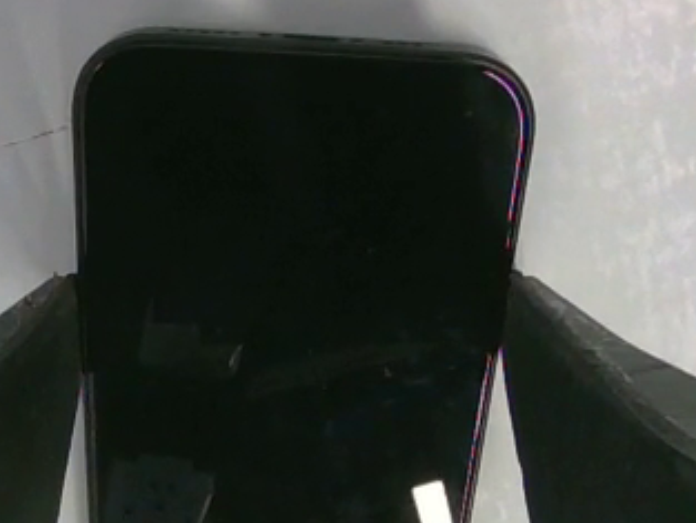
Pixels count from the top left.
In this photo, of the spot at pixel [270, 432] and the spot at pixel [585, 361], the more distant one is the spot at pixel [270, 432].
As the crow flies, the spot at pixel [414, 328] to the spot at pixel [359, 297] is 1.1 cm.
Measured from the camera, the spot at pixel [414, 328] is 14.4 cm away.
